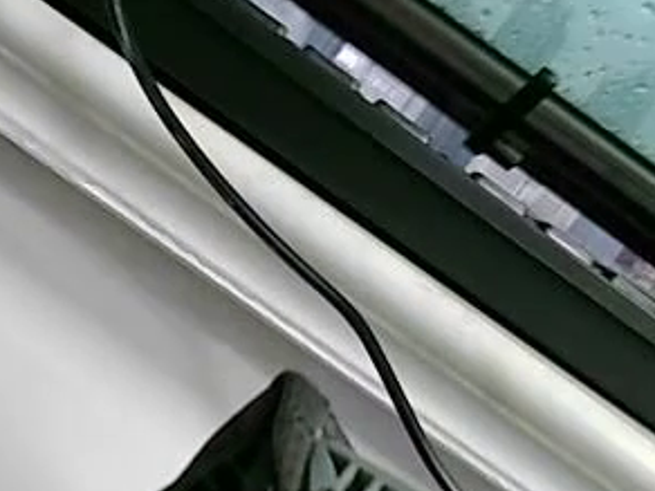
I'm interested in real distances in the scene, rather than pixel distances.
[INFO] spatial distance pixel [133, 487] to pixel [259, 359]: 5 cm
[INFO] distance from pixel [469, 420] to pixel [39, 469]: 11 cm
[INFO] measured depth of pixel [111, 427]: 26 cm
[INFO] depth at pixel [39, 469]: 26 cm
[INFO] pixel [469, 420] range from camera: 23 cm
